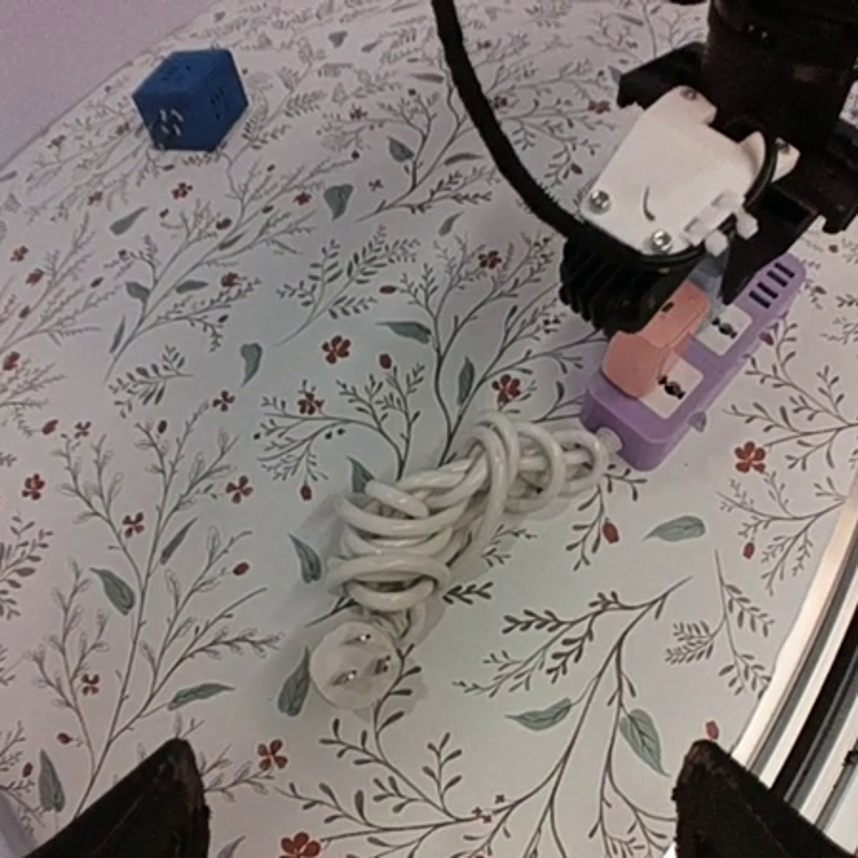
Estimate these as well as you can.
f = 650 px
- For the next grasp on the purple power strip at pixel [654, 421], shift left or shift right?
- Right, as far as I can tell.
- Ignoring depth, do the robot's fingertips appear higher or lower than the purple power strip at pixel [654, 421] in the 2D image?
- In the 2D image, the robot's fingertips appear lower than the purple power strip at pixel [654, 421].
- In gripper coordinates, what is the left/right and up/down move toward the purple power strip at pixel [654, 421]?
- Shift 98 mm right and 22 mm down.
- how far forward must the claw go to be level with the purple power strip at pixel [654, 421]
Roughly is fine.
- 205 mm along the approach axis.
